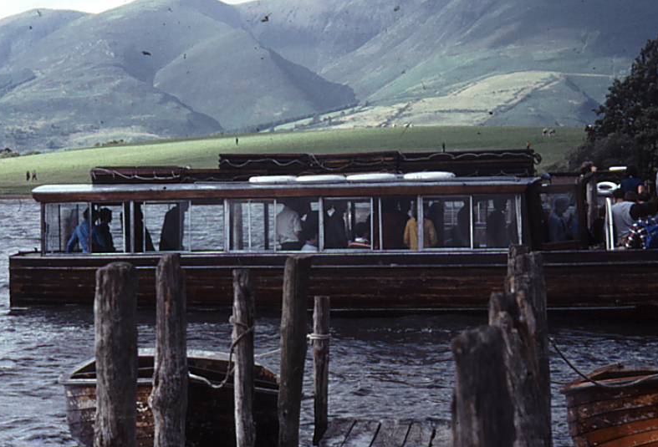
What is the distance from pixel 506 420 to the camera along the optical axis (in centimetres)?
427

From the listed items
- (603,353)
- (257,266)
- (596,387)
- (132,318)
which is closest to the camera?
(132,318)

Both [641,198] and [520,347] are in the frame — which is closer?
[520,347]

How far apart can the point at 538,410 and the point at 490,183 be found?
17422 millimetres

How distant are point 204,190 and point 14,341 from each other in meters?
5.72

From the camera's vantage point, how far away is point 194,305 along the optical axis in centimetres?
2558

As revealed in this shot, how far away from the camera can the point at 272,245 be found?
981 inches

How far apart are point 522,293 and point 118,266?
277 cm

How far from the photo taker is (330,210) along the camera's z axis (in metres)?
24.7

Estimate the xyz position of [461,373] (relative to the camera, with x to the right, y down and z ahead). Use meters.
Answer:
(0.54, 0.61, 4.20)

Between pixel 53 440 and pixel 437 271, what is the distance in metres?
10.7

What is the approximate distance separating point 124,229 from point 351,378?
9.03 meters

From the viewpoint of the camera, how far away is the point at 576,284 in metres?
23.1

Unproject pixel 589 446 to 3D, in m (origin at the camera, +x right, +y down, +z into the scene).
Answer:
(3.08, 2.63, 12.25)

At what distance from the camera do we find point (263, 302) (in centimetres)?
2562

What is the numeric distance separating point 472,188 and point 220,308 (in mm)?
7092

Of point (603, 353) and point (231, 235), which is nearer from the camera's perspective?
point (603, 353)

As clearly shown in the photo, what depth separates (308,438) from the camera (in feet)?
46.9

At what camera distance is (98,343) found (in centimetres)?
731

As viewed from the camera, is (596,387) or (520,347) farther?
(596,387)

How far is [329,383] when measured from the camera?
61.8ft

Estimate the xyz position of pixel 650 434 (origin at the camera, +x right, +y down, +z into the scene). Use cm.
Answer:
(351, 230, 1130)

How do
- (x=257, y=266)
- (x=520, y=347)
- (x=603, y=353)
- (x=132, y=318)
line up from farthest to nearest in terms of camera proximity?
1. (x=257, y=266)
2. (x=603, y=353)
3. (x=132, y=318)
4. (x=520, y=347)
